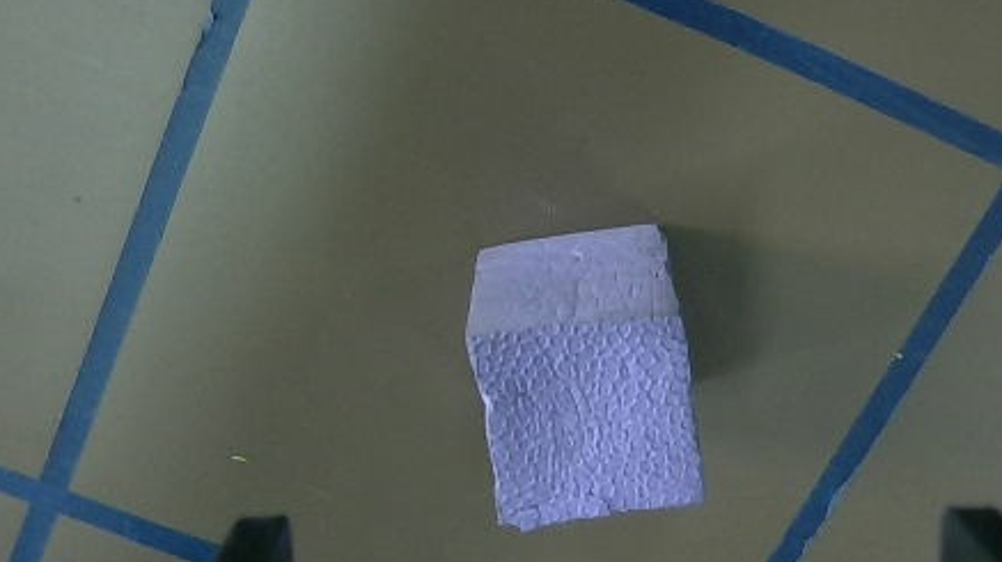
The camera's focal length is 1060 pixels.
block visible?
Yes.
